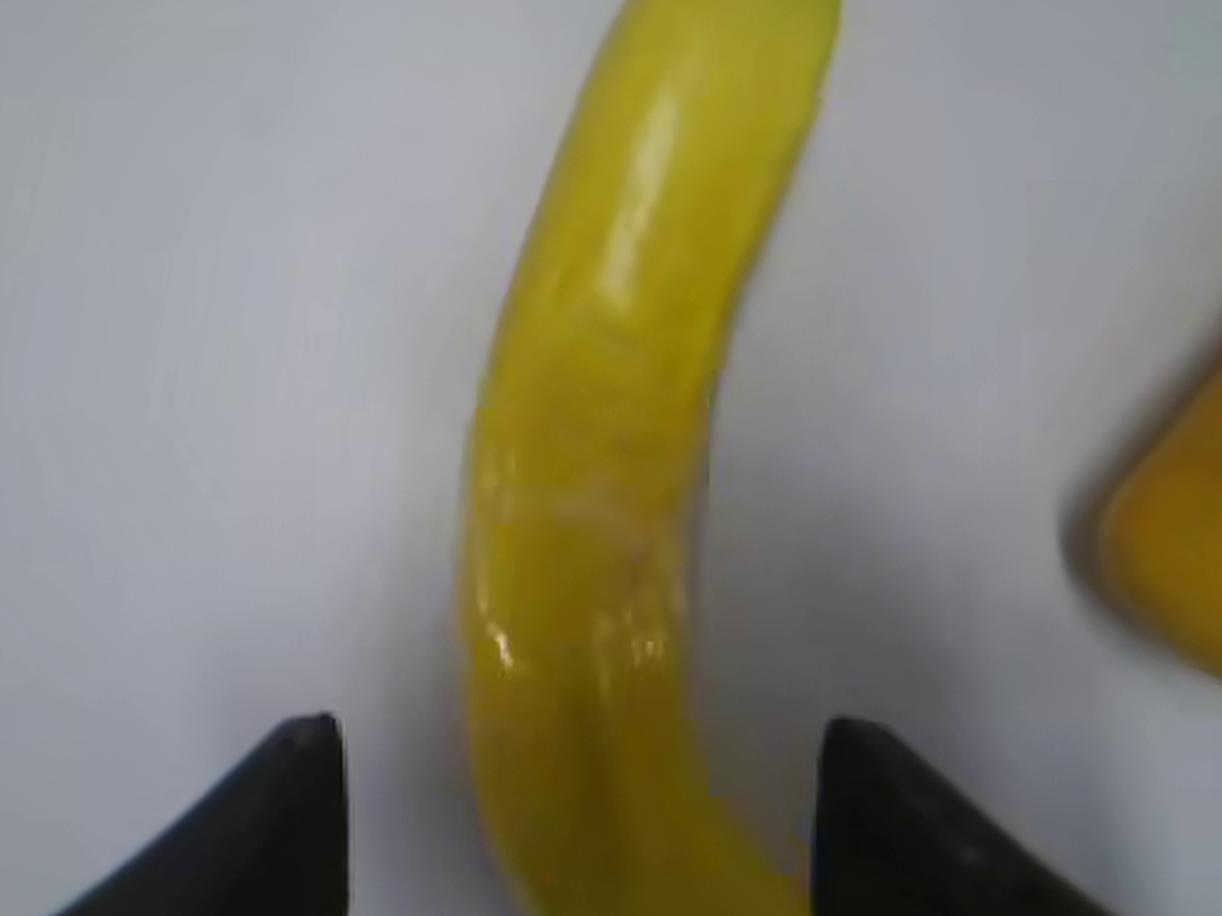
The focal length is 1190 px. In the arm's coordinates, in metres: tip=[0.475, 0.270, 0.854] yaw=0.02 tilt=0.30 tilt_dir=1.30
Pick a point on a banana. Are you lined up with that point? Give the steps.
Banana: at (615, 550)
Going straight down, the gripper lands at: (546, 696)
Error right in the picture ≈ 0.009 m
Error up in the picture ≈ 0.019 m
Picture right, in the arm's axes = (cos(yaw), sin(yaw)) = (cos(0.02), sin(0.02)) = (1.000, 0.020)
Picture up, in the arm's axes = (-sin(yaw), cos(yaw)) = (-0.020, 1.000)
Move = error right · picture right + error up · picture up = 0.009 · (1.000, 0.020) + 0.019 · (-0.020, 1.000) = (0.009, 0.019) m
Goal = tip + move = (0.475, 0.270) + (0.009, 0.019) = (0.484, 0.289) m
Distance to move = √(0.009² + 0.019²) = 0.021 m
Lined up (within 0.02 m)? 0.021 ≥ 0.02, so no
